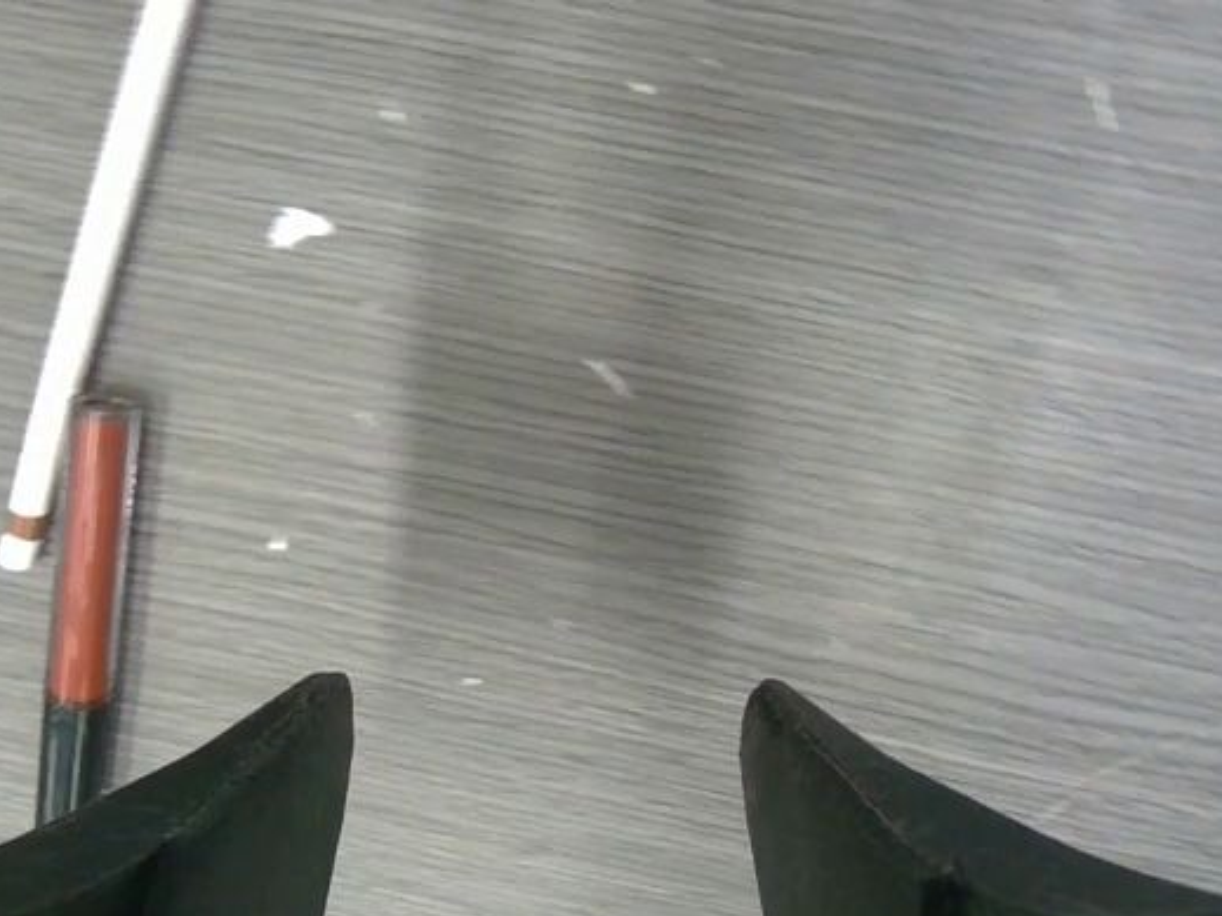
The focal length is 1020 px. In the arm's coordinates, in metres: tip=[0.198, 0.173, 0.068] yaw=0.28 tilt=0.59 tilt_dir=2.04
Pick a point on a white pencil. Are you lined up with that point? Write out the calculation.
White pencil: pixel (55, 382)
Going straight down, the gripper lands at: (581, 579)
Offset right in the picture ≈ -0.106 m
Offset up in the picture ≈ 0.039 m
Picture right, in the arm's axes = (cos(yaw), sin(yaw)) = (cos(0.28), sin(0.28)) = (0.961, 0.276)
Picture up, in the arm's axes = (-sin(yaw), cos(yaw)) = (-0.276, 0.961)
Move = offset right * picture right + offset up * picture up = -0.106 * (0.961, 0.276) + 0.039 * (-0.276, 0.961) = (-0.113, 0.008) m
Target = tip + move = (0.198, 0.173) + (-0.113, 0.008) = (0.085, 0.181) m
Distance to move = sqrt((-0.113)^2 + 0.008^2) = 0.113 m
Lined up (within 0.02 m)? 0.113 >= 0.02, so no
